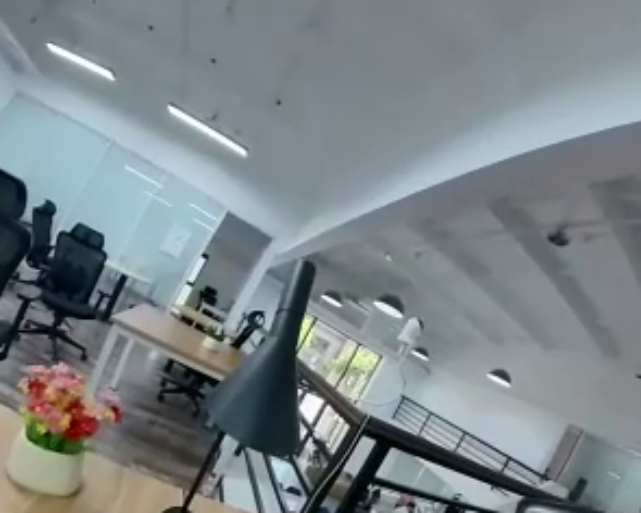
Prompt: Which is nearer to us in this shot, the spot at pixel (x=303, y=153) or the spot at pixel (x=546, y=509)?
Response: the spot at pixel (x=546, y=509)

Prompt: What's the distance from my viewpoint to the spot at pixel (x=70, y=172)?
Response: approximately 4.56m

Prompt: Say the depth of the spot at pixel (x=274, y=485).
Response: approximately 1.39m

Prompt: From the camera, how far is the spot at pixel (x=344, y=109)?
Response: approximately 3.93m

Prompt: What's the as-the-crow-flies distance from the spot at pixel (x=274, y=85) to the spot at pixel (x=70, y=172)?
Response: approximately 3.25m

